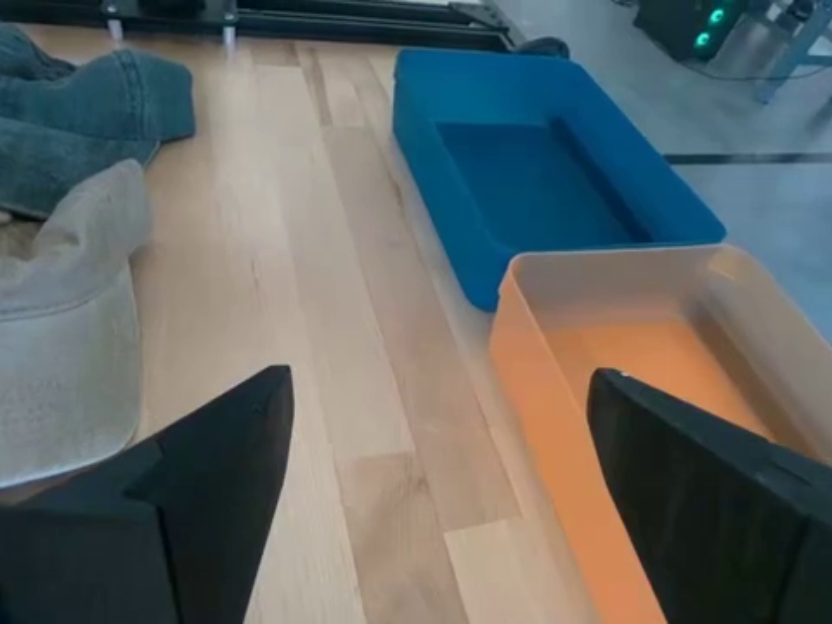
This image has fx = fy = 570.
On which side should I place a label so it sits over the blue bin at 545,179, left or right? Answer: right
If only the right half of the picture were kept, would the part of the orange bin at 678,314 be cropped out? Answer: no
